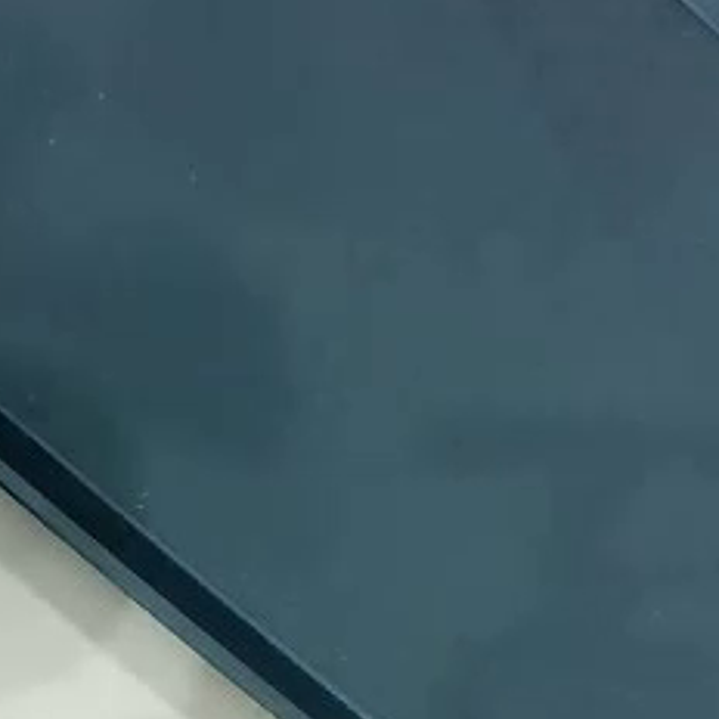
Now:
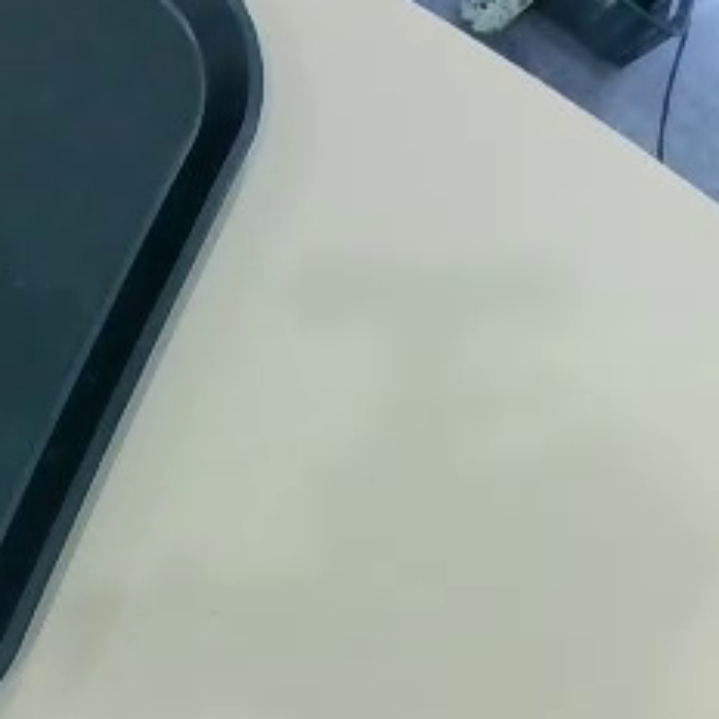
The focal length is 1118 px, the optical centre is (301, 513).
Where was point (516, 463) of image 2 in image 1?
out of view
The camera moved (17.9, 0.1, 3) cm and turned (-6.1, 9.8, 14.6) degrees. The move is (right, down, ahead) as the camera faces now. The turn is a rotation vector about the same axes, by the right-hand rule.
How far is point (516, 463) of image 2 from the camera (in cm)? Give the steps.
In image 1: out of view, so can't triangulate
Depth ≈ 34.1 cm
